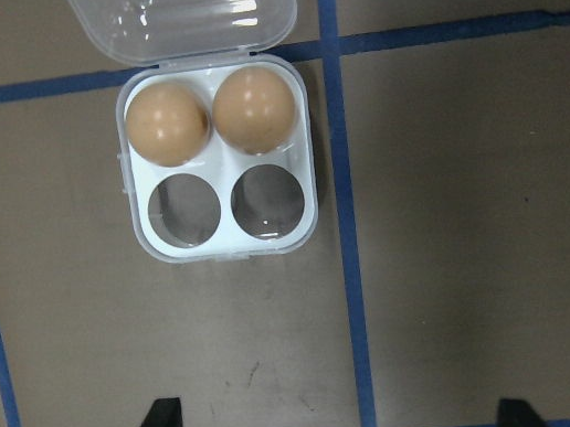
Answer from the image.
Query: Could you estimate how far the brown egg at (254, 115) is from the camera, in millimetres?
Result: Roughly 235 mm.
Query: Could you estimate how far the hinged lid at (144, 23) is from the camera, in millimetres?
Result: Roughly 292 mm.
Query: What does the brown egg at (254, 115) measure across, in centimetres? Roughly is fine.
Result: 4 cm, roughly.
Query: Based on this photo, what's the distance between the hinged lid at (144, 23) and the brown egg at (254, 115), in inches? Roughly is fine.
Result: Around 4 in, point to point.
